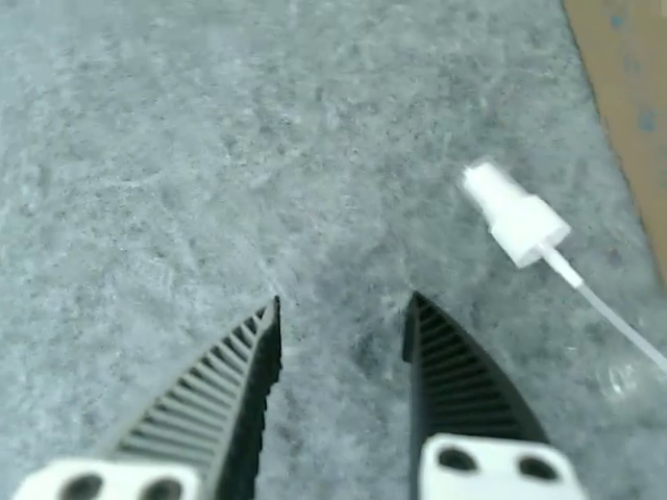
- Taking the spot at pixel (141, 483) as the closer one, how much farther is the spot at pixel (486, 257)?
- about 103 mm
- Taking the spot at pixel (444, 343) as the closer one, how much farther is the spot at pixel (324, 475)?
- about 56 mm
- What's the z-distance of the spot at pixel (351, 154) from the camera?
- about 185 mm
- Report the depth value at the spot at pixel (593, 99).
- about 188 mm
- the camera and the spot at pixel (442, 136) more than 100 mm apart? Reply YES or NO.
- YES
- What is the direct line distance between the spot at pixel (444, 343) and the spot at pixel (141, 483)?
- about 67 mm
- Taking depth into account, what's the distance between the spot at pixel (324, 475) and the spot at pixel (442, 136)?
- about 132 mm
